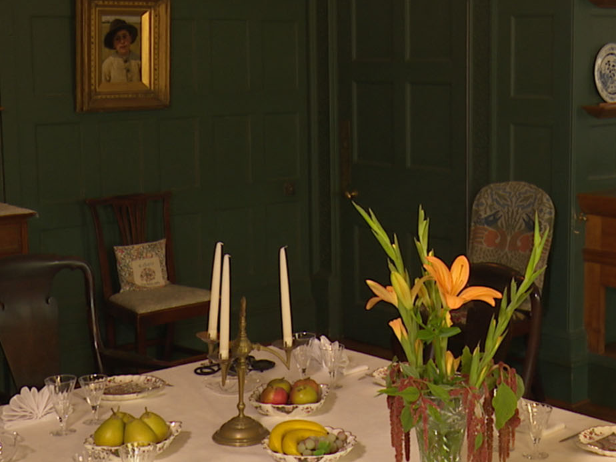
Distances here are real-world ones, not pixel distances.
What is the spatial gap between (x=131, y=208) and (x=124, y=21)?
0.94 m

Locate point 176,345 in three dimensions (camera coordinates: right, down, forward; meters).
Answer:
(-0.67, 0.58, 5.72)

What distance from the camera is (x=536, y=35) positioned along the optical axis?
5.34 m

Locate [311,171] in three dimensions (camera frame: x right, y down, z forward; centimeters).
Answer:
(2, -35, 651)

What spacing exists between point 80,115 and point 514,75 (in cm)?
215

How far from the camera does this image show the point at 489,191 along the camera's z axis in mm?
5531

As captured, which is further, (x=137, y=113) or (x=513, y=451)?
(x=137, y=113)

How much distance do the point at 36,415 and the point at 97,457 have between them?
569 millimetres

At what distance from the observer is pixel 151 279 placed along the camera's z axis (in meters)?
5.63

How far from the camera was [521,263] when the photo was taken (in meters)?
5.35

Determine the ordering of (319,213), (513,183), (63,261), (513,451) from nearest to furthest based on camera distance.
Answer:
(513,451), (63,261), (513,183), (319,213)

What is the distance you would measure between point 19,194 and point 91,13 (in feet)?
3.12

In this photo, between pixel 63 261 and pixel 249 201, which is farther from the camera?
pixel 249 201

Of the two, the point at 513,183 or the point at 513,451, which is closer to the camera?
the point at 513,451

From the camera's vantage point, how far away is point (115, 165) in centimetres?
573

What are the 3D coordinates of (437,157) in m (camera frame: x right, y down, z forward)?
(0.68, -0.39, 5.91)

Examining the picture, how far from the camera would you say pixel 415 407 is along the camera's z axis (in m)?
2.11

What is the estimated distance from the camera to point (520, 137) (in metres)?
5.48

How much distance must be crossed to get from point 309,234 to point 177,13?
1522 millimetres

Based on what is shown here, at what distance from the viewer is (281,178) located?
640 centimetres

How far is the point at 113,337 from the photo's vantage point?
5751 millimetres

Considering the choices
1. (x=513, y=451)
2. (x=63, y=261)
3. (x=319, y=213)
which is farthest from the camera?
(x=319, y=213)

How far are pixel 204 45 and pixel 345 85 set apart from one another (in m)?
0.86
